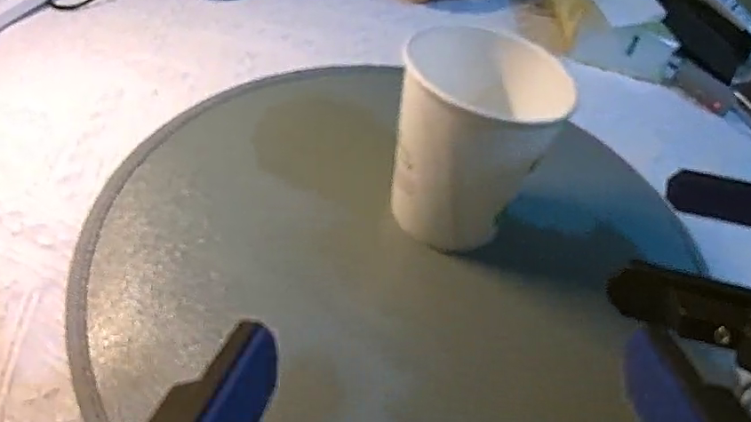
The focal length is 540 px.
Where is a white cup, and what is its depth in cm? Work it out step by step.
Position in the image: (512, 83)
Edges: (475, 248), (494, 32)
Size in pixels = sqrt((494 - 475)^2 + (248 - 32)^2) = 217 px
Physical size ≈ 10.2 cm
Depth = focal length * physical size / size in pixels = 540 * 10.2 / 217 = 25.4 cm
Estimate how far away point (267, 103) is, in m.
0.30
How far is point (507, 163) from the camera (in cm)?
21.7
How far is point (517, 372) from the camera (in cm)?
22.9
